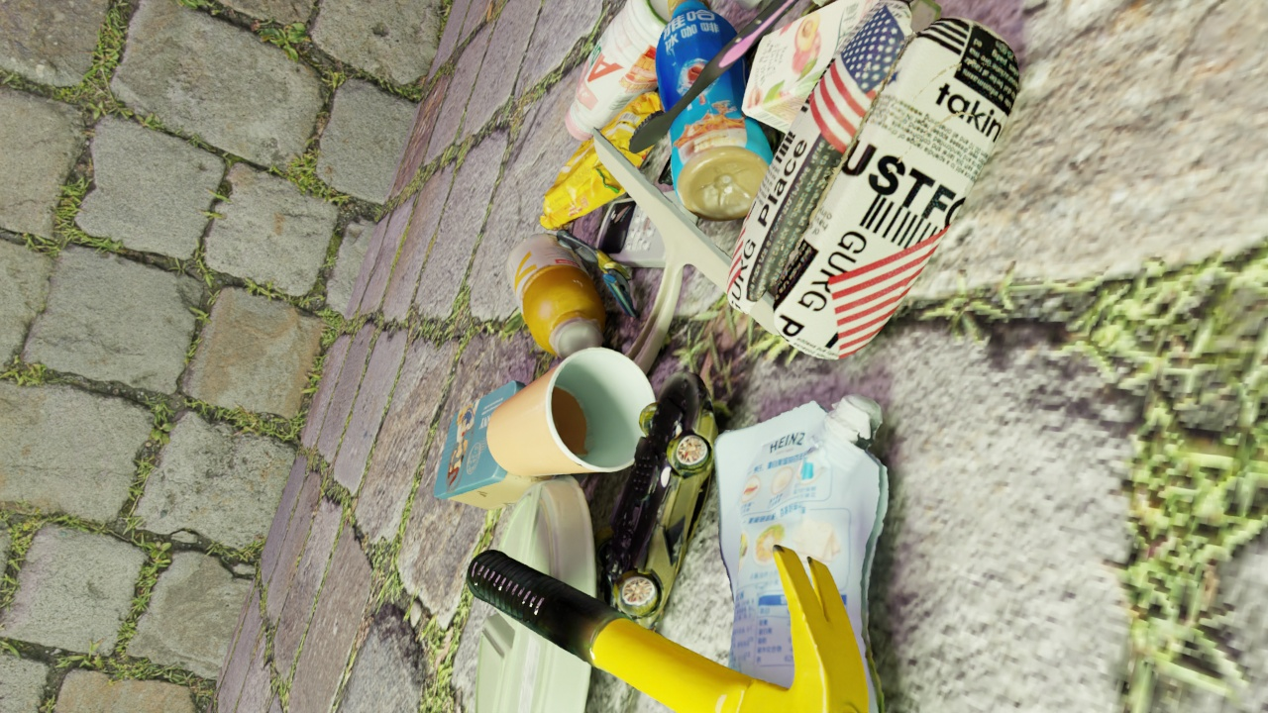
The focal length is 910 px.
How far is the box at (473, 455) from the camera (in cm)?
79.0
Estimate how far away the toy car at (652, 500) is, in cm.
53.1
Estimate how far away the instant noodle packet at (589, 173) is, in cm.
80.1
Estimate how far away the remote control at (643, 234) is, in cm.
72.3
